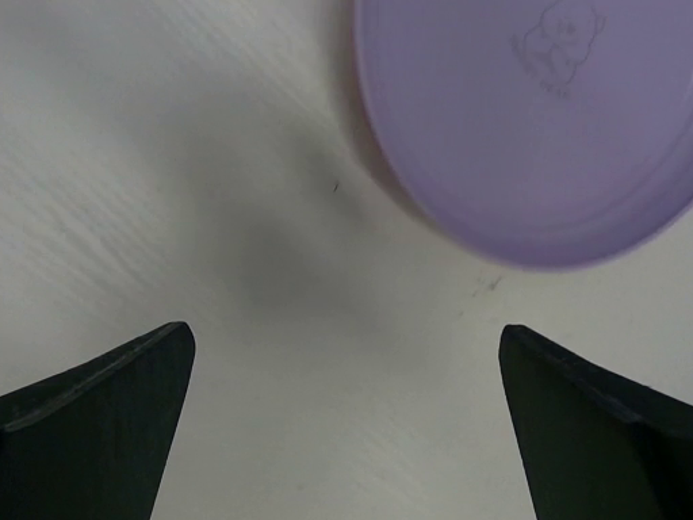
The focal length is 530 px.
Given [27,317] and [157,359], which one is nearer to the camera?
[157,359]

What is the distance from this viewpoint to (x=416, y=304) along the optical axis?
0.842 ft

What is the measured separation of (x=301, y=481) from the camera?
0.271m

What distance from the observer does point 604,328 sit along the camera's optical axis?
0.936 ft

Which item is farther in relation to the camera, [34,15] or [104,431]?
[34,15]

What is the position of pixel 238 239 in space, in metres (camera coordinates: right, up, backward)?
(-0.046, 0.009, -0.230)

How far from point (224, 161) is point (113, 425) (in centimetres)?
13.8

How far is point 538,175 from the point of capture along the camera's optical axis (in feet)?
0.792

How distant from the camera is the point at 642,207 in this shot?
247mm

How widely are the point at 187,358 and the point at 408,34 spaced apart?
0.148 meters

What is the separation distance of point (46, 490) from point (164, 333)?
55 mm

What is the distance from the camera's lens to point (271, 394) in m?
0.254

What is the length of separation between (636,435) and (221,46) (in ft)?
0.640

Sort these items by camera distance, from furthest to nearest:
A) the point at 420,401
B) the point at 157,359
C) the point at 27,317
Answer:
the point at 420,401 → the point at 27,317 → the point at 157,359

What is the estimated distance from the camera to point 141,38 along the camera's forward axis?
7.96 inches

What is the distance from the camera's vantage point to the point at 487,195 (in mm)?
236

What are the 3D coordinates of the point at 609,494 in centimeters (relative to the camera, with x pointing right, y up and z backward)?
(4.2, -3.8, -8.2)

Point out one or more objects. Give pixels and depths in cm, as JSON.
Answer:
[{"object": "plate", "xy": [574, 90], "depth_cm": 23.5}]
